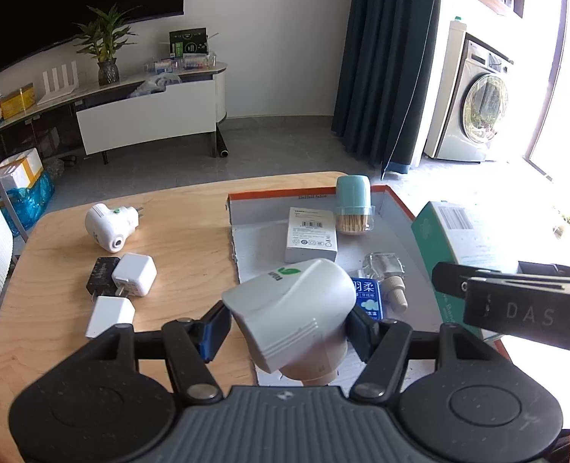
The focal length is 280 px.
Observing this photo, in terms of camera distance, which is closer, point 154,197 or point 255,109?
point 154,197

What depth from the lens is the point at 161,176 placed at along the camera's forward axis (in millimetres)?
1207

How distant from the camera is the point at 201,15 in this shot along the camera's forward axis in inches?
43.56

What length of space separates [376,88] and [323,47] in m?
0.509

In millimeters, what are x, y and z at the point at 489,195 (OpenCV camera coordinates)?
(1202, -227, 1345)

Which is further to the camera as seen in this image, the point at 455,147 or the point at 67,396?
the point at 455,147

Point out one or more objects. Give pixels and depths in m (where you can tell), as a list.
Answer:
- clear bottle [386,273]
- white charger [135,273]: 0.269 m
- white carton [311,233]: 0.334 m
- blue floss box [368,293]: 0.262 m
- TV console [148,112]: 0.985 m
- washing machine [478,109]: 1.390 m

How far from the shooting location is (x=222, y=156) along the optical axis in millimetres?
1358

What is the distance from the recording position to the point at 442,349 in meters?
0.072

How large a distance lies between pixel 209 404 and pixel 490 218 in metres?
0.216

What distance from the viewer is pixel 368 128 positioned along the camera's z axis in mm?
1306

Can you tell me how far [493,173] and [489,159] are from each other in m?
0.270

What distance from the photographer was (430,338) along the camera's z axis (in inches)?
3.36

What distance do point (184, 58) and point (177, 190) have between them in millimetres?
1090

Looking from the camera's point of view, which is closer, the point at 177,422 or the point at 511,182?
the point at 177,422

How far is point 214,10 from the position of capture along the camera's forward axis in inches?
43.45

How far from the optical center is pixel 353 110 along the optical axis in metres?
1.351

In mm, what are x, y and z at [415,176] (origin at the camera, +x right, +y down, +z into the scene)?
(690, -295, 1371)
